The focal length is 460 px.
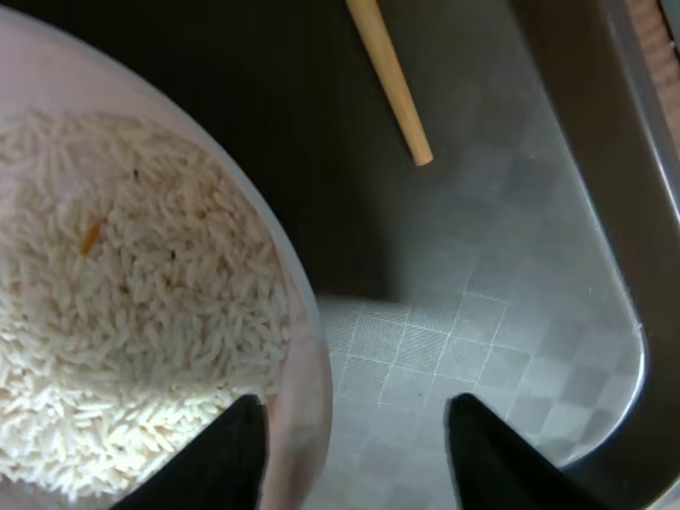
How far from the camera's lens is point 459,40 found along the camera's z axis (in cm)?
10.1

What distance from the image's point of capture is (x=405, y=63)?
0.103 meters

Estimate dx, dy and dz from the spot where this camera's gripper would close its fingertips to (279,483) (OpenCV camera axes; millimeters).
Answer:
(-14, 14, 0)

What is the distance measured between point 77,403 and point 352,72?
99mm

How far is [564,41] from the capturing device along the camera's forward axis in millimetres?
98

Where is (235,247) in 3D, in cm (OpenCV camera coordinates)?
(-2.4, -0.2, 10.6)

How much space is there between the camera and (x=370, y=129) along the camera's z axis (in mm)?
107

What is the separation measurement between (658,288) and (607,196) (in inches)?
1.16

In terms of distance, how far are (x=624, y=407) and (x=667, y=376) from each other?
0.049 feet

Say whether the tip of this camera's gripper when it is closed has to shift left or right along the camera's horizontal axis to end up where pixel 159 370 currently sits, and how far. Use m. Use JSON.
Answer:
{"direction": "left", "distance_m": 0.043}

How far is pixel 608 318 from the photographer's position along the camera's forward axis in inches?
4.80

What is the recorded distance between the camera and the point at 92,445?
0.108m

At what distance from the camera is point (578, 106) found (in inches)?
4.05

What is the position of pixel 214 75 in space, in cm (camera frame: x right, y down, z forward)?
(-2.8, -4.0, 10.4)

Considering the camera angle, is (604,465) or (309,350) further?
(604,465)

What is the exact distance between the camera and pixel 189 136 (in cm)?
10.2

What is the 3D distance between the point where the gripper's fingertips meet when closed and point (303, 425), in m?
0.009

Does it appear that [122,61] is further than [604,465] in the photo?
No

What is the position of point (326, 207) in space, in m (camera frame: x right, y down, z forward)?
(-0.003, -0.012, 0.112)

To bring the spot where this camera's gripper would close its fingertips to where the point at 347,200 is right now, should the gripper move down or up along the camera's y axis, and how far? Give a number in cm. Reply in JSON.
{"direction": "up", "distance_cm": 4.7}

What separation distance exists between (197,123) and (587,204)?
9.6 centimetres

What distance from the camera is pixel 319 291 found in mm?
119

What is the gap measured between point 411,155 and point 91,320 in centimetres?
8.3

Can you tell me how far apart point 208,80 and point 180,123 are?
1.2 centimetres

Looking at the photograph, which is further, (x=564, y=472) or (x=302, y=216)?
(x=564, y=472)
